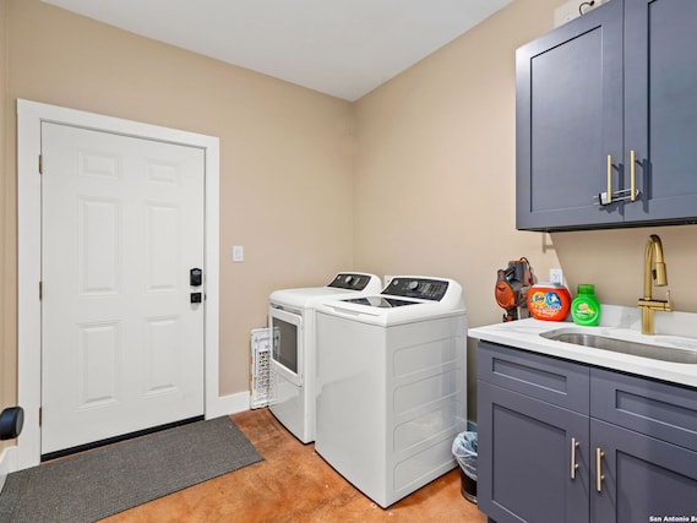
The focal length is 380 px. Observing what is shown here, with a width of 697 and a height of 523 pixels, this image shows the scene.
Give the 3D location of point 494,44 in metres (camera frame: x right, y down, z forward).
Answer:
(0.88, -1.31, 2.24)

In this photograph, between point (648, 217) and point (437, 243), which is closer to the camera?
point (648, 217)

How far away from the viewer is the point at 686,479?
105 centimetres

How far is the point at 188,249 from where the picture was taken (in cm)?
272

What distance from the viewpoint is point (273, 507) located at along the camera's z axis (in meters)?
1.84

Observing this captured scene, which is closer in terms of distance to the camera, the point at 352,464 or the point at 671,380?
the point at 671,380

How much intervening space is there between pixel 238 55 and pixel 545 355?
2.77 m

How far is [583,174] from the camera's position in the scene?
1533 mm

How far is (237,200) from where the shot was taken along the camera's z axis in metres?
2.91

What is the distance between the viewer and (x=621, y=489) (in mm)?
1176

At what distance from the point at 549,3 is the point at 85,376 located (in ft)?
11.3

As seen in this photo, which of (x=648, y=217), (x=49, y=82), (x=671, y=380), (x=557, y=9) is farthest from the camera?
(x=49, y=82)

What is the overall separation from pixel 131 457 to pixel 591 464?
7.84ft

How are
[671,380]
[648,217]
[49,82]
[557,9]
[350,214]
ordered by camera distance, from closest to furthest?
[671,380] → [648,217] → [557,9] → [49,82] → [350,214]

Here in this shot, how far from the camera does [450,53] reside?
8.29 ft

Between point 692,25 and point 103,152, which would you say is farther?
point 103,152

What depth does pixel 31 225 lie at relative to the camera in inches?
86.9

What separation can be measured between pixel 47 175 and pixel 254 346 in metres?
1.69

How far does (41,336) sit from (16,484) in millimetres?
766

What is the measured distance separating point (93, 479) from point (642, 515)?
8.16 feet

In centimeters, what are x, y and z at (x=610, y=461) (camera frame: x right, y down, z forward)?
(86, 66, 120)

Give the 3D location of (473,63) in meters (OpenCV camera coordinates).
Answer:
(0.80, -1.27, 2.37)

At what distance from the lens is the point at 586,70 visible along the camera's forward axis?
151cm
